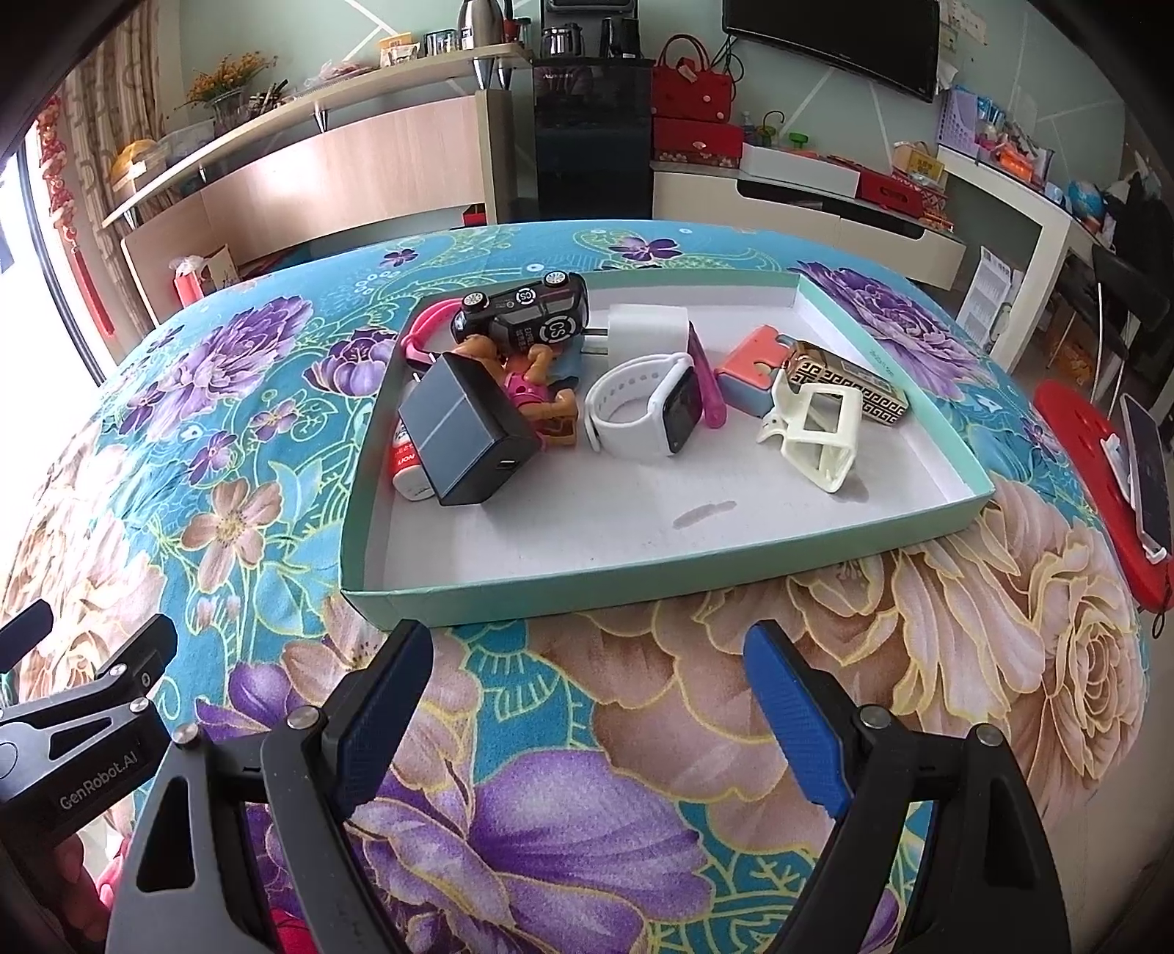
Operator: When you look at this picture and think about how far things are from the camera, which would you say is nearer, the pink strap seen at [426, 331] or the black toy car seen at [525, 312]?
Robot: Out of the pink strap seen at [426, 331] and the black toy car seen at [525, 312], closest to the camera is the black toy car.
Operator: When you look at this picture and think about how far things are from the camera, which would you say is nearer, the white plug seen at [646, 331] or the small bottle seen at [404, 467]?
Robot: Out of the white plug seen at [646, 331] and the small bottle seen at [404, 467], closest to the camera is the small bottle.
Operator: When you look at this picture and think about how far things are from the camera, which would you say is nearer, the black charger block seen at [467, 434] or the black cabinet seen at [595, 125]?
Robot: Out of the black charger block seen at [467, 434] and the black cabinet seen at [595, 125], closest to the camera is the black charger block.
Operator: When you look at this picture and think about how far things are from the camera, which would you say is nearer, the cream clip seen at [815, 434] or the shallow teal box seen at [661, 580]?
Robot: Out of the cream clip seen at [815, 434] and the shallow teal box seen at [661, 580], closest to the camera is the shallow teal box.
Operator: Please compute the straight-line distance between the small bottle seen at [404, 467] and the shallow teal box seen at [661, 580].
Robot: A straight line from the small bottle seen at [404, 467] to the shallow teal box seen at [661, 580] would be 12 centimetres long.
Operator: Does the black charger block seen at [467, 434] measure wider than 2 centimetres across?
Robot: Yes.
